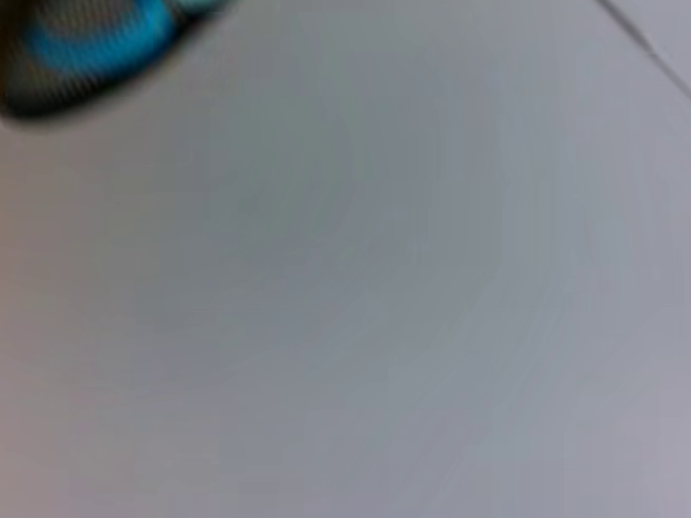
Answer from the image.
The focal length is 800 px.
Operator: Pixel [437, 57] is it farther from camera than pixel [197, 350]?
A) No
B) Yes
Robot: B) Yes
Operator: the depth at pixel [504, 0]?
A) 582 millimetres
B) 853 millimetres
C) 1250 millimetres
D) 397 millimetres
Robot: D) 397 millimetres
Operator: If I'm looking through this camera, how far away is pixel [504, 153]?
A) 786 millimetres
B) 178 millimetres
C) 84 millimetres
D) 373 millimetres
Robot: D) 373 millimetres
